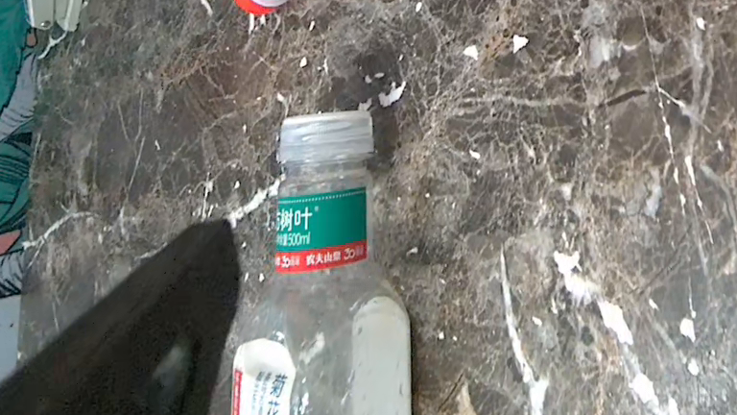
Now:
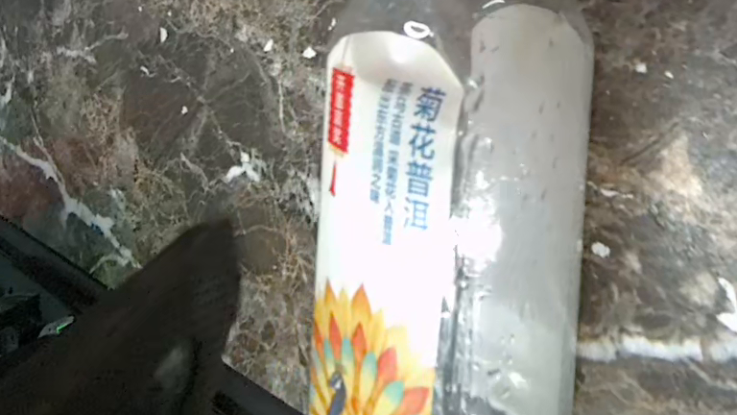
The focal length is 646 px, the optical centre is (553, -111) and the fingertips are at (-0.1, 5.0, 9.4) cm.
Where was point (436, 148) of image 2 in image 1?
out of view
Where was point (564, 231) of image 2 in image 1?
out of view
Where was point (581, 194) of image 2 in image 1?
out of view
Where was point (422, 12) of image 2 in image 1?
[280, 323]
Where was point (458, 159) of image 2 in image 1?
out of view
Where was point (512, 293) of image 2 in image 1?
out of view
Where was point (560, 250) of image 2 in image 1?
out of view
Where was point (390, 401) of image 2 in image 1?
out of view
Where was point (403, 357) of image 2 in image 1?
out of view
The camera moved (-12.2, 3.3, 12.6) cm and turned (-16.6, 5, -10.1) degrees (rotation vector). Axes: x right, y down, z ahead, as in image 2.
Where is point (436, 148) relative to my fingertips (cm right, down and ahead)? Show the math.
Same point in image 1: out of view, so can't triangulate
Depth ≈ 14.2 cm
Right of the camera ≈ -2.6 cm
Down from the camera ≈ 5.3 cm
From the fingertips = (right, down, depth) - fingertips = (-2.6, 5.3, 14.2) - (-0.1, 5.0, 9.4) = (-2.5, 0.3, 4.8) cm
Would closing now pinch that exact spot? no
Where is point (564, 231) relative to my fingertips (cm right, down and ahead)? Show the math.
Same point in image 1: out of view, so can't triangulate
Depth ≈ 16.1 cm
Right of the camera ≈ 0.3 cm
Down from the camera ≈ 8.0 cm
From the fingertips = (right, down, depth) - fingertips = (0.3, 8.0, 16.1) - (-0.1, 5.0, 9.4) = (0.4, 3.0, 6.7) cm
Would closing now pinch that exact spot? no
